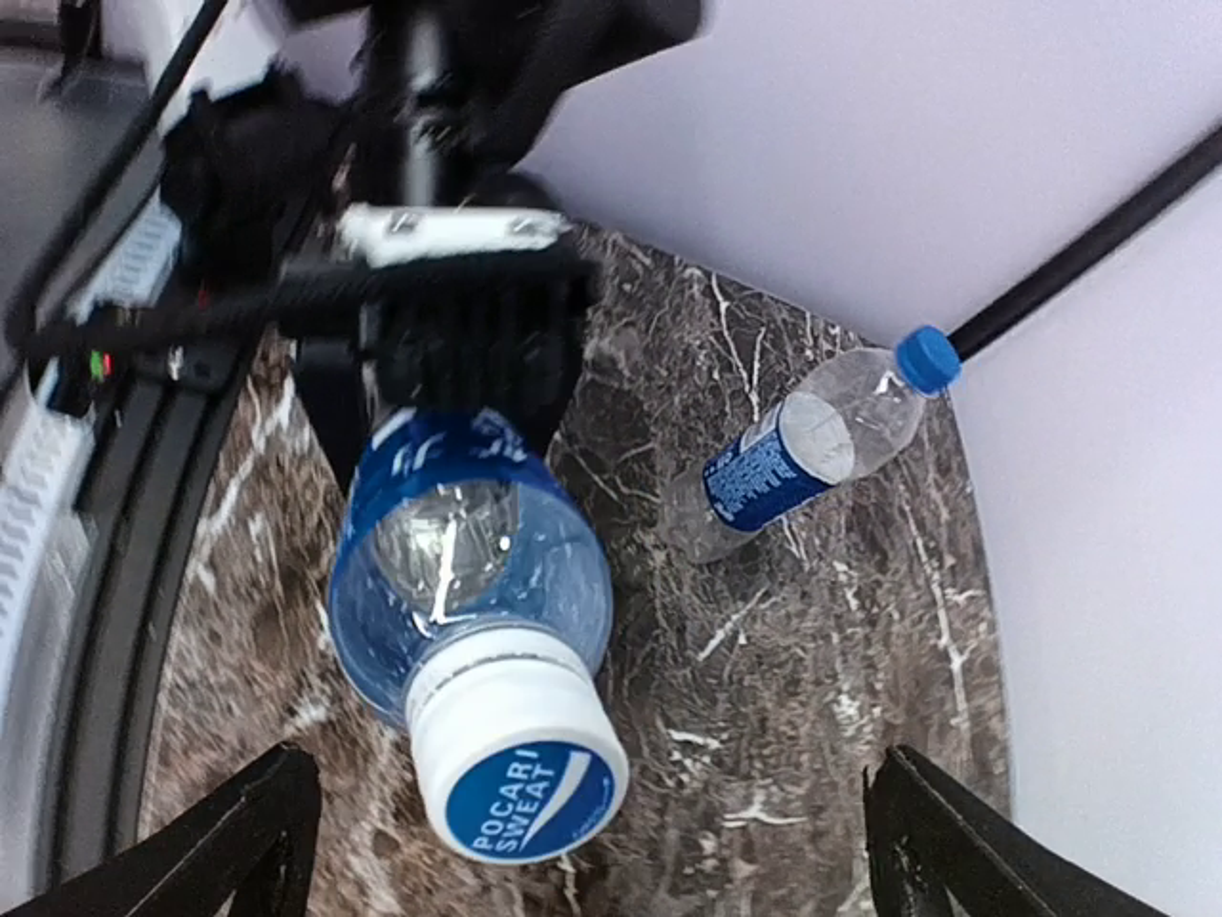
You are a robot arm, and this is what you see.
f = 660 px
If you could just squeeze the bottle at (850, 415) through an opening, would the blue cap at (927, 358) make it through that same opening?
yes
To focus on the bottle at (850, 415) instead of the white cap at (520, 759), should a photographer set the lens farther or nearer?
farther
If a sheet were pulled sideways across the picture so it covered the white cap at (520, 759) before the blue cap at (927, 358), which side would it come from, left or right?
left
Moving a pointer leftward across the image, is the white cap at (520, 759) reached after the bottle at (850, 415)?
yes
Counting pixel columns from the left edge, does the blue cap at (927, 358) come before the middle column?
no
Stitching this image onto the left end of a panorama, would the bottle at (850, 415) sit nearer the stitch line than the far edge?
yes
